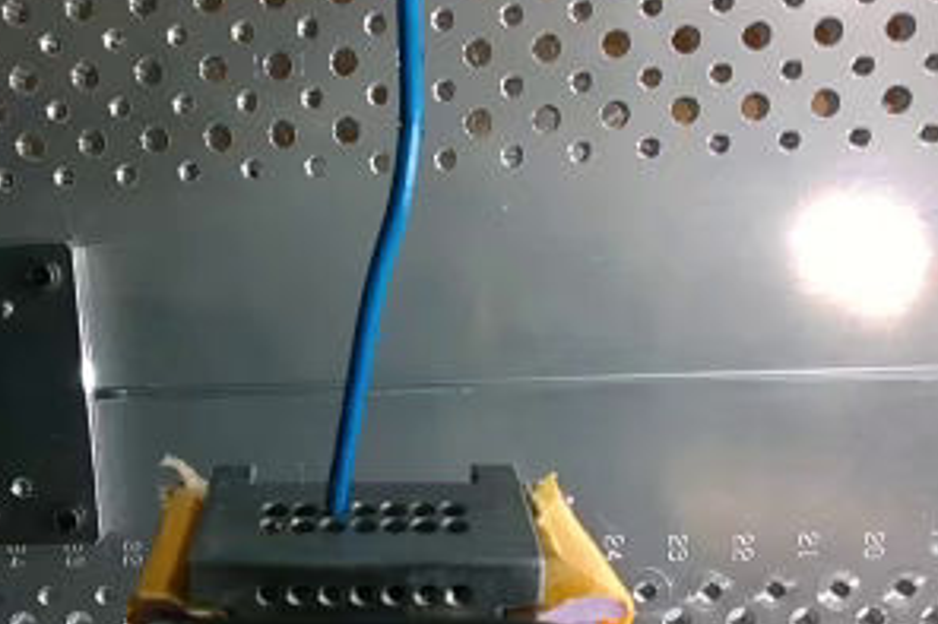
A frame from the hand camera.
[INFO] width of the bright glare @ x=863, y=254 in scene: 42 mm.
